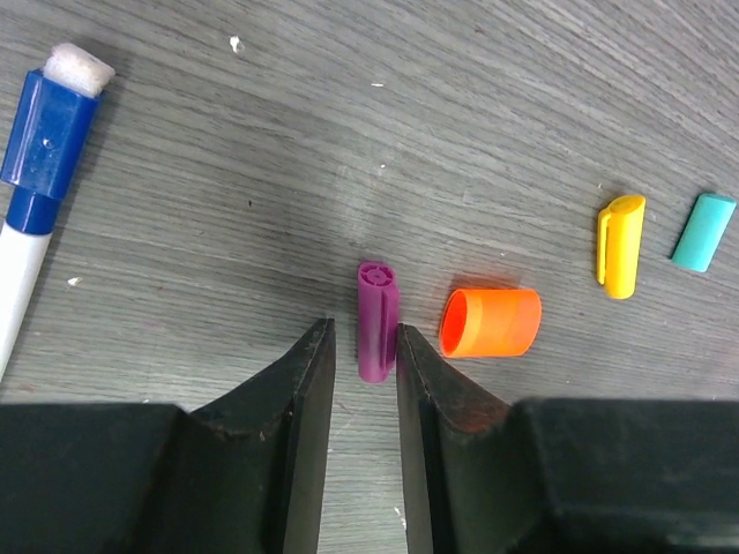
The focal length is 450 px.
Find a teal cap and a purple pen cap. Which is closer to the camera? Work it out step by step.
Teal cap: pixel (711, 212), depth ≈ 17.6 cm
Purple pen cap: pixel (375, 277), depth ≈ 14.1 cm
Comparison: 14.1 < 17.6
Closer: purple pen cap
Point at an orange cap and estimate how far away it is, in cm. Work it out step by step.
Position in the image: (491, 322)
Edges: (441, 323), (538, 323)
Size in pixels = 538 - 441 = 97 px
Real size ≈ 3.4 cm
Distance from the camera = focal length · real size / size in pixels = 450 · 3.4 / 97 = 15.8 cm
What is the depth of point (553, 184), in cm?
15.3
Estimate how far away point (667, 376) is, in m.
0.24
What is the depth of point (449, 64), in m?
0.12
